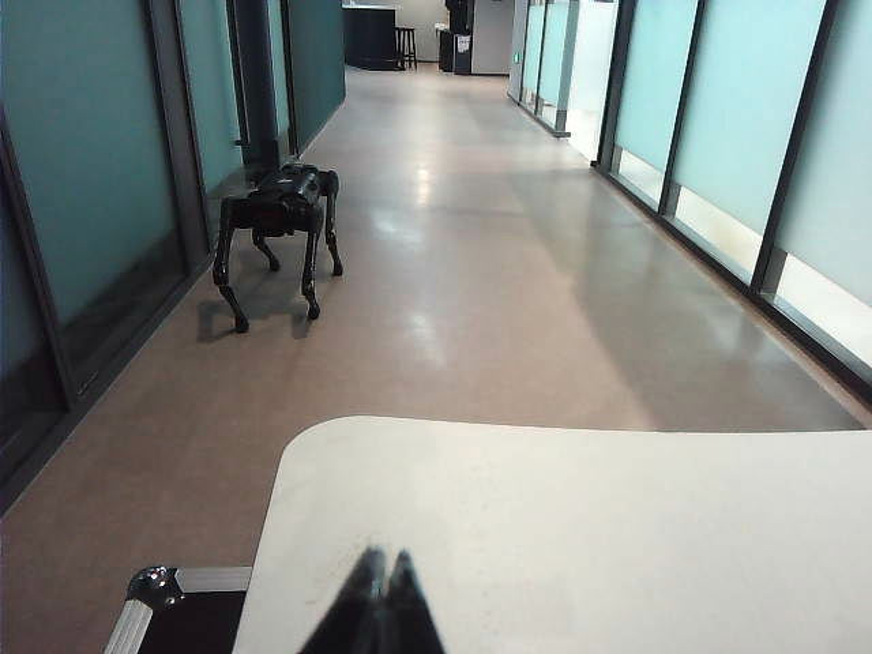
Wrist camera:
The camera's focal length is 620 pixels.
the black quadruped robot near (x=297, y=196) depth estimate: 2.109 metres
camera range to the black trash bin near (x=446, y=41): 7.615 metres
